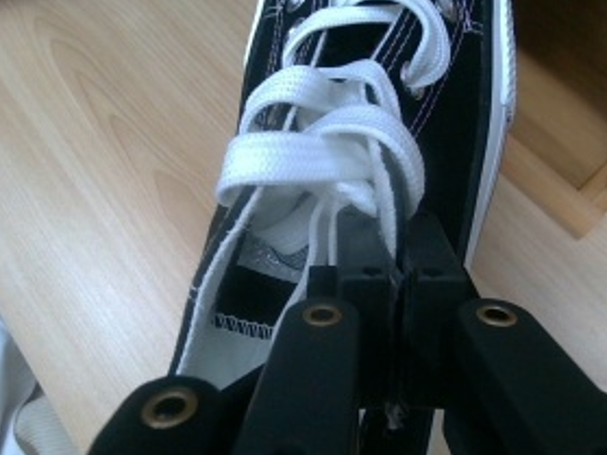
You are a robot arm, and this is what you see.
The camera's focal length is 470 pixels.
1. Please report the distance between the lens and the spot at (394,349). Tell me briefly.
Close to 8.4 cm.
2. quick check: the spot at (538,214) or the spot at (401,75) closer to cam? Tell me briefly.
The spot at (401,75).
3. Find the real distance, not the image one, between the spot at (18,220) and the spot at (379,238). Tell me briefly.
I get 30.6 cm.
4. Tell me the distance from the viewpoint to the spot at (77,242). Tell me briefly.
It's roughly 31.4 cm from the lens.
5. Report the depth value at the spot at (599,210). Tell me briefly.
It's about 27.4 cm away.
6. Could you tell me how far apart the spot at (599,210) and the spot at (538,214) really are? Tell me briefly.
Around 3.4 cm.
7. Based on this photo, what's the distance between the spot at (401,75) and the spot at (77,242)? Tell me briefly.
It comes to 26.1 cm.
